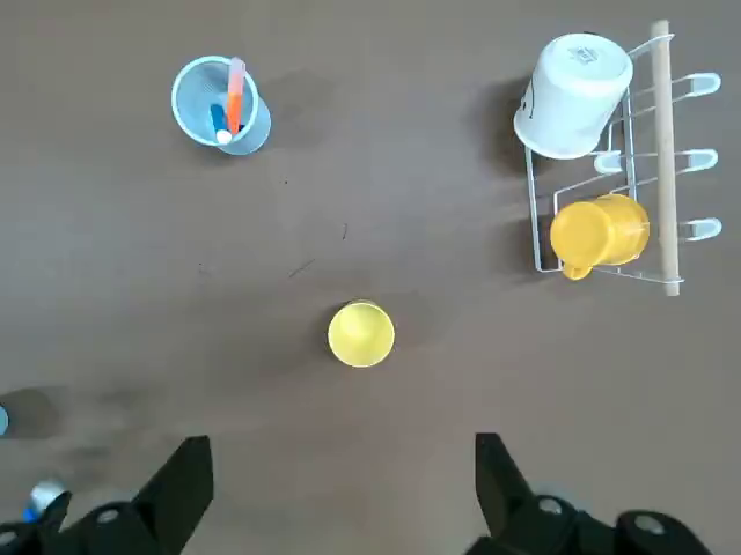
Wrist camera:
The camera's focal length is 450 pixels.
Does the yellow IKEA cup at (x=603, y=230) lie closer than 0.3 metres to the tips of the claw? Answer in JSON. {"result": false}
